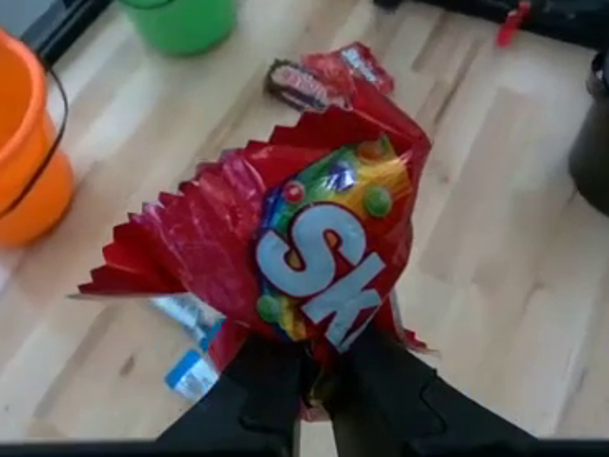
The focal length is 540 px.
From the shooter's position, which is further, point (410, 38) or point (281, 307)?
point (410, 38)

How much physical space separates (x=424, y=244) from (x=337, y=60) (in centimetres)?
21.9

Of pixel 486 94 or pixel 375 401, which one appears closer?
pixel 375 401

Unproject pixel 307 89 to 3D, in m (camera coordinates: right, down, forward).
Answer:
(0.002, -0.133, 0.516)

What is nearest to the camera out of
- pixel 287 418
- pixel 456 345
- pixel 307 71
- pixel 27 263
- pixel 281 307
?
pixel 287 418

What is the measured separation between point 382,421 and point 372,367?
1.3cm

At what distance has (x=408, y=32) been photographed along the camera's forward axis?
577mm

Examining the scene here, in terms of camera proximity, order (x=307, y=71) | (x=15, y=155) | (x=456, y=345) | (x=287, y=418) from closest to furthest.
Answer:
(x=287, y=418) → (x=15, y=155) → (x=456, y=345) → (x=307, y=71)

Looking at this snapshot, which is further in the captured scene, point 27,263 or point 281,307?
point 27,263

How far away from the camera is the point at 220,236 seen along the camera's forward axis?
0.289 ft

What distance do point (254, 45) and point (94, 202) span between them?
0.241m

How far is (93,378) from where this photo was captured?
41.6 centimetres

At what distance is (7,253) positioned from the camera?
47.2 cm

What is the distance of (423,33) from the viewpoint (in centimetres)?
57.4

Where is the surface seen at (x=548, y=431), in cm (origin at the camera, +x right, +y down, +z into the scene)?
(17.2, 14.4, 38.8)

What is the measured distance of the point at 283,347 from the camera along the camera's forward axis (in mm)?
85

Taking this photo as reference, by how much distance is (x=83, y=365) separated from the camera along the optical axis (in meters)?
0.421

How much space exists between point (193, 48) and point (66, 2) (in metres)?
0.213

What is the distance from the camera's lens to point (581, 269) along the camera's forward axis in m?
0.444

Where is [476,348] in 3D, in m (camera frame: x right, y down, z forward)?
(0.130, 0.092, 0.417)

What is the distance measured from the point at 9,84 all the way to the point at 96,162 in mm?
104

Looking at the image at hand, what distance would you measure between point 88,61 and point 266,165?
572 millimetres

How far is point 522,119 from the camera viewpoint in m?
0.516
